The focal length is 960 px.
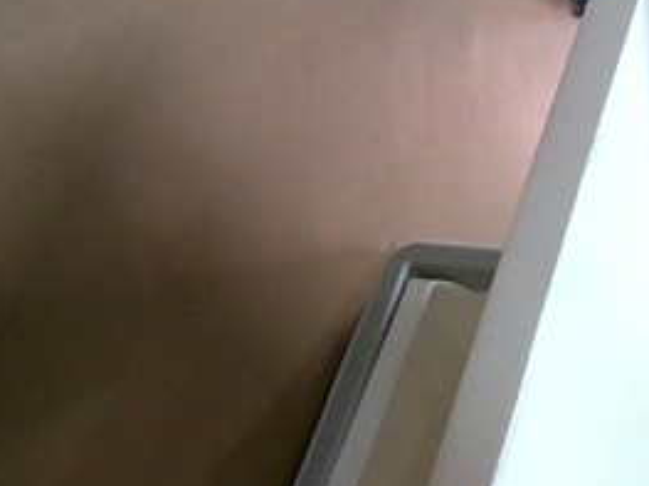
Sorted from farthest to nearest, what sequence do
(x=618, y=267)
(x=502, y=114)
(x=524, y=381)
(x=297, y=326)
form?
1. (x=502, y=114)
2. (x=297, y=326)
3. (x=618, y=267)
4. (x=524, y=381)

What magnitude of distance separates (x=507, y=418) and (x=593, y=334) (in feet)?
0.319

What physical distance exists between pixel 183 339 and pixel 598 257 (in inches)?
5.60

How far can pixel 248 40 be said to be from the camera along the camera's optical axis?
1.083 ft

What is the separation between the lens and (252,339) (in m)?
0.353

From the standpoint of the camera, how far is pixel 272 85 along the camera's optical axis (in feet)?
1.133

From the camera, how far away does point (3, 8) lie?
24.7 cm

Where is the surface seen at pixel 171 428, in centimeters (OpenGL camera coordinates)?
(-4.9, -6.0, -31.9)

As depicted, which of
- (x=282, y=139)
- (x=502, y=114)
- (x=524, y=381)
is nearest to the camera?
(x=524, y=381)

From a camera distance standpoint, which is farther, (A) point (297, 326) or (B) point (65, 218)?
(A) point (297, 326)

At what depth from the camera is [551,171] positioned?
0.180 meters

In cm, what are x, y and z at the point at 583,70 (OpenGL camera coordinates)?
(5.3, 3.5, -19.2)

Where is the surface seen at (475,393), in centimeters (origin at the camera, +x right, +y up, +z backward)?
(2.6, -2.6, -16.2)

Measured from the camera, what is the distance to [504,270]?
17.2 cm

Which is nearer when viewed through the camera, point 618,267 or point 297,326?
point 618,267

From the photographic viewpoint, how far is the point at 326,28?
0.371 metres

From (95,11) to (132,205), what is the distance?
0.056 meters

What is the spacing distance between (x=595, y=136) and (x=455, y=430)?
0.214ft

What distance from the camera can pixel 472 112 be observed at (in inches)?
19.81

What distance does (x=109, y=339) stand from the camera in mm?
291

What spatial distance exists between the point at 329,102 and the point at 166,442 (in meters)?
0.145

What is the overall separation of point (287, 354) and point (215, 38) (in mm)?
124

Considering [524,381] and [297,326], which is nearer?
[524,381]
